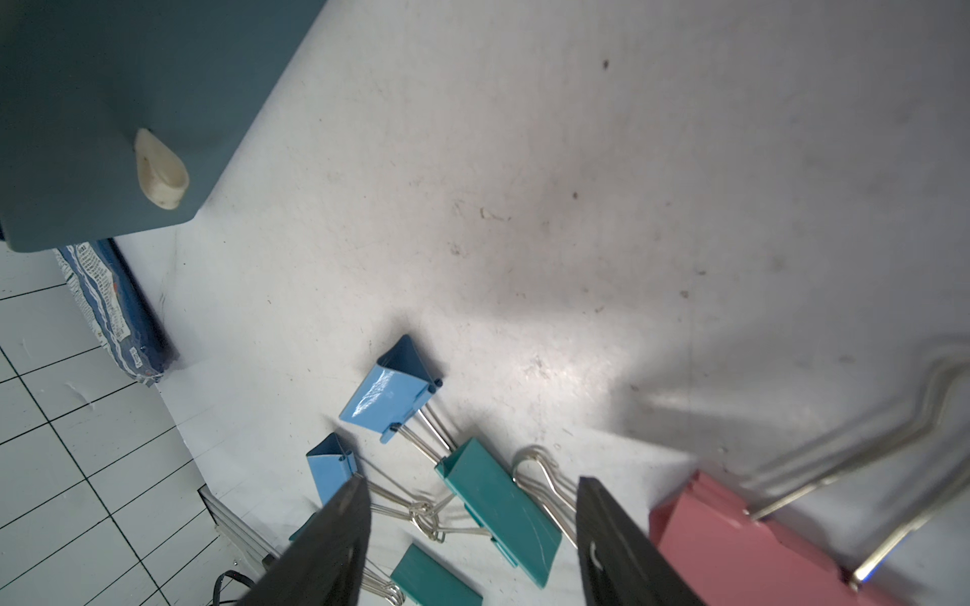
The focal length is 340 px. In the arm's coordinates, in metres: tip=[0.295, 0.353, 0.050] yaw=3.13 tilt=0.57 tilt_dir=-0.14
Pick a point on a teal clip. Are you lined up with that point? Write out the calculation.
Teal clip: pixel (499, 503)
Where the gripper would land: (525, 421)
Gap right in the picture ~ -0.004 m
Gap up in the picture ~ -0.029 m
Picture right, in the arm's axes = (cos(yaw), sin(yaw)) = (cos(3.13), sin(3.13)) = (-1.000, 0.012)
Picture up, in the arm's axes = (-sin(yaw), cos(yaw)) = (-0.012, -1.000)
Move = gap right * picture right + gap up * picture up = -0.004 * (-1.000, 0.012) + (-0.029) * (-0.012, -1.000) = (0.004, 0.029) m
Goal = tip + move = (0.295, 0.353) + (0.004, 0.029) = (0.299, 0.382) m
Distance to move = sqrt(0.004**2 + 0.029**2) = 0.029 m
Lined up (within 0.02 m)? 0.029 >= 0.02, so no
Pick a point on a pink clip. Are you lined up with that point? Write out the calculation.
Pink clip: pixel (734, 536)
Where the gripper would land: (525, 421)
Gap right in the picture ~ 0.061 m
Gap up in the picture ~ 0.000 m
Picture right, in the arm's axes = (cos(yaw), sin(yaw)) = (cos(3.13), sin(3.13)) = (-1.000, 0.012)
Picture up, in the arm's axes = (-sin(yaw), cos(yaw)) = (-0.012, -1.000)
Move = gap right * picture right + gap up * picture up = 0.061 * (-1.000, 0.012) + 0.000 * (-0.012, -1.000) = (-0.061, 0.001) m
Goal = tip + move = (0.295, 0.353) + (-0.061, 0.001) = (0.234, 0.354) m
Distance to move = sqrt((-0.061)**2 + 0.001**2) = 0.061 m
Lined up (within 0.02 m)? 0.061 >= 0.02, so no
